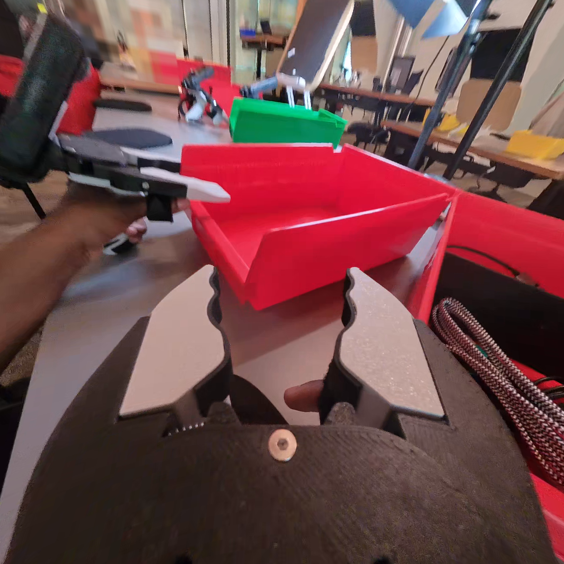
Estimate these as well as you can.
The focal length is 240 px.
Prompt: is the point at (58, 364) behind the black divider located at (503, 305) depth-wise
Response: Nope

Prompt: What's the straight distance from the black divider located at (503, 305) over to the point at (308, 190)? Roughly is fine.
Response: 31 centimeters

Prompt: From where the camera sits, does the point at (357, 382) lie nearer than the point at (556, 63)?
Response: Yep

